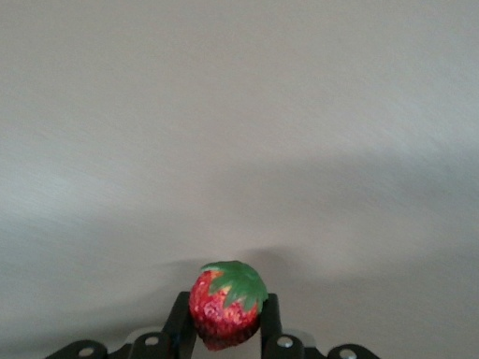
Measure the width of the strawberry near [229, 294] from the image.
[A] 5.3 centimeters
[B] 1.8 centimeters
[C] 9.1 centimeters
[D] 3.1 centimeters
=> D
